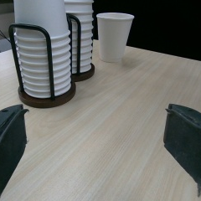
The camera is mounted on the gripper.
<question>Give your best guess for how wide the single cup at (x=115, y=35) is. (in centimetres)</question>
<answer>7 cm</answer>
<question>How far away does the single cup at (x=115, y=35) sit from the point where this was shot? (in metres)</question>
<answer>0.42 m</answer>
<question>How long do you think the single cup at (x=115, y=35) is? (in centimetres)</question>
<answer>12 cm</answer>
